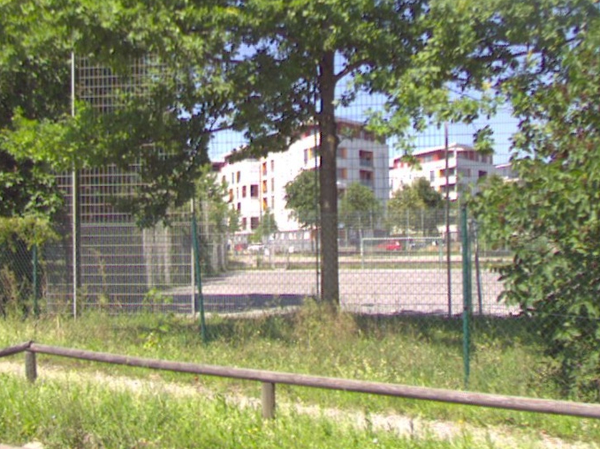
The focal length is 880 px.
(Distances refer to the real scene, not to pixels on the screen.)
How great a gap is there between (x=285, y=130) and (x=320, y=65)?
90.7 inches

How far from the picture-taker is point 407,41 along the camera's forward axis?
541 inches

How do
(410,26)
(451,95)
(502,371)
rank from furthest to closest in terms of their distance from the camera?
1. (410,26)
2. (451,95)
3. (502,371)

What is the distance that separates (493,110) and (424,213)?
6.77 metres

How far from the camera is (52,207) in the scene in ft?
58.2

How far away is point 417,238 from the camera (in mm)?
17763

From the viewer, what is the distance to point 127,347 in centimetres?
1048

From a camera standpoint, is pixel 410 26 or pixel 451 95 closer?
pixel 451 95

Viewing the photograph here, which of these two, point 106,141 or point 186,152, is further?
point 186,152

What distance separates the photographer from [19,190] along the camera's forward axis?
20.3 meters

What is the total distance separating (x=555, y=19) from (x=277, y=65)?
166 inches

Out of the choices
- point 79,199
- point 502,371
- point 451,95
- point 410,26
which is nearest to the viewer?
point 502,371

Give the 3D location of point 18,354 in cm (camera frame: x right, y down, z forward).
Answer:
(-353, 159, 1069)

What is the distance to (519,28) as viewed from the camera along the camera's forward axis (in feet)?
45.6

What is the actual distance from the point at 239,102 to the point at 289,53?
4.28m

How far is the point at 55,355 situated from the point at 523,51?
26.5 ft

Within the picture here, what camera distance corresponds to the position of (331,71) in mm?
13999

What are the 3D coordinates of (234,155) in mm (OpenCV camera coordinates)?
(-1320, -1307, 17253)

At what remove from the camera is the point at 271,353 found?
11.0 metres

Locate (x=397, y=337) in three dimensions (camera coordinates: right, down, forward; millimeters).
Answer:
(1335, 1569, 12963)

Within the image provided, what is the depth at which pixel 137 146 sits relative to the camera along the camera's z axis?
538 inches

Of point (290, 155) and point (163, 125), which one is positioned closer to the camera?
point (163, 125)

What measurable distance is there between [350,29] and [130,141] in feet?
12.4
